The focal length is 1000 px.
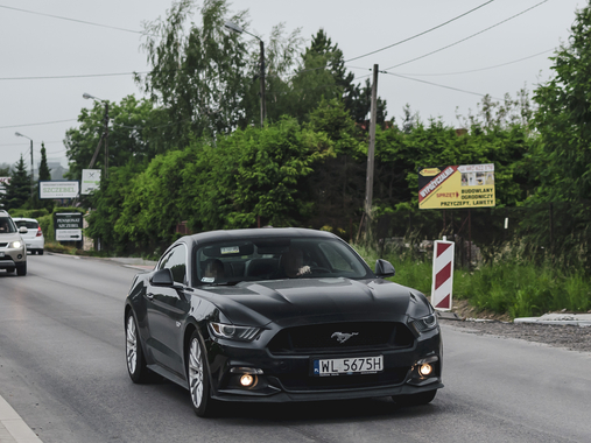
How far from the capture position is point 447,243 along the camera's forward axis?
17.5 metres

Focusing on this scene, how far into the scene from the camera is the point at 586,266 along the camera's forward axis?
1829cm

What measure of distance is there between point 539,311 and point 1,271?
21.4 metres

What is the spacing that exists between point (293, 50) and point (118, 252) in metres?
19.4

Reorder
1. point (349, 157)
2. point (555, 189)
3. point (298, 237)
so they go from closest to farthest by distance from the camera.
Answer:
1. point (298, 237)
2. point (555, 189)
3. point (349, 157)

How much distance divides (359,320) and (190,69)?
5369 centimetres

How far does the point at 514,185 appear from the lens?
37282 millimetres

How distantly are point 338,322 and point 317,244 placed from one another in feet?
6.05

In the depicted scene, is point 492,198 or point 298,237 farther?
point 492,198

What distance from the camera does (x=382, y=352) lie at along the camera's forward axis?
7254 millimetres

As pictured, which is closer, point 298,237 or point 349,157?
point 298,237

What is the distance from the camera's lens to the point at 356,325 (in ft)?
23.7

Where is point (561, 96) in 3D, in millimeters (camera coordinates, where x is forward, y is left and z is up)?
(19625, -5233, 2468)

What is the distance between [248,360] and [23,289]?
18.0 meters

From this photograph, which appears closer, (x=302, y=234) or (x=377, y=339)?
(x=377, y=339)

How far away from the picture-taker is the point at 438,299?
17451 millimetres

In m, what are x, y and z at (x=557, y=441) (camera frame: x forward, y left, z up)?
(6.71, -1.77, -1.48)

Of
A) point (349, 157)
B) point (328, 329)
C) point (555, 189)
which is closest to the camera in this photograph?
point (328, 329)

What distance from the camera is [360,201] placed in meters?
34.3

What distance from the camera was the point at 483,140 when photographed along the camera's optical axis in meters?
38.3

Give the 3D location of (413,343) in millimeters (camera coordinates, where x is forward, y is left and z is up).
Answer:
(7416, -872, -903)

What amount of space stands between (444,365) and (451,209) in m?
12.5

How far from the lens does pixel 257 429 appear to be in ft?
23.9
